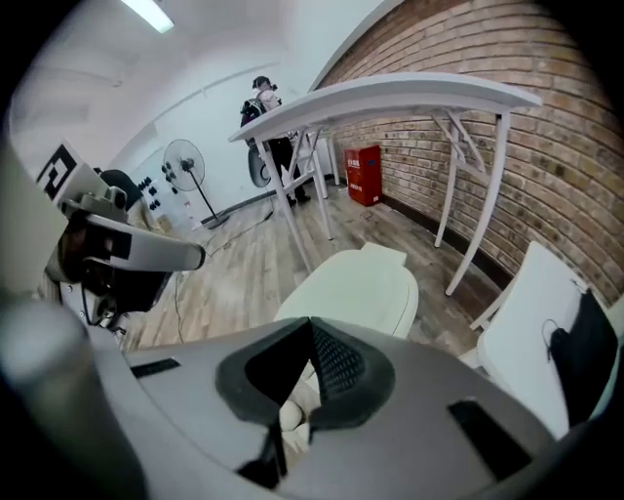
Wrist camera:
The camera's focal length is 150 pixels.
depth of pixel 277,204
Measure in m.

about 2.034 m

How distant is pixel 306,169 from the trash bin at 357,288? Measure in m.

about 0.665 m

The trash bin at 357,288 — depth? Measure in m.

about 0.266 m

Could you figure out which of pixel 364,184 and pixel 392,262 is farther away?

pixel 364,184

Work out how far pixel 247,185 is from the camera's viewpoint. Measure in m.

about 2.284 m

